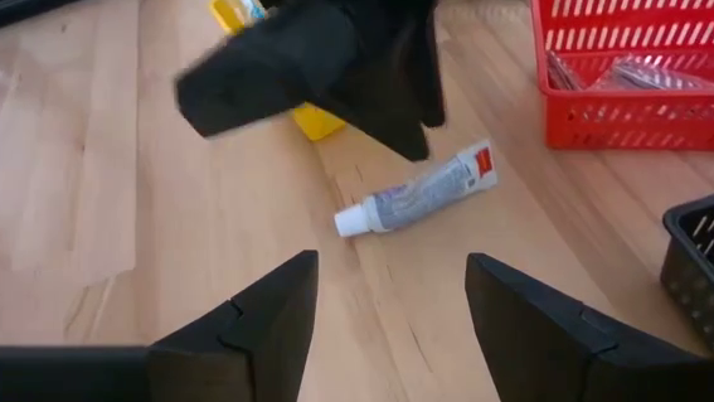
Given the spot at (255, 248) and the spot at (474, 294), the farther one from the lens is the spot at (255, 248).
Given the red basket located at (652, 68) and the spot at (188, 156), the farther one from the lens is the spot at (188, 156).
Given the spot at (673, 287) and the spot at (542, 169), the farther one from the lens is the spot at (542, 169).
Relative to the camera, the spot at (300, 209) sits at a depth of two hundred seventy millimetres.
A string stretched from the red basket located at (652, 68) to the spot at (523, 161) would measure one hundred twelve millimetres.
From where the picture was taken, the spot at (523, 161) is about two hundred fifty-seven millimetres away.
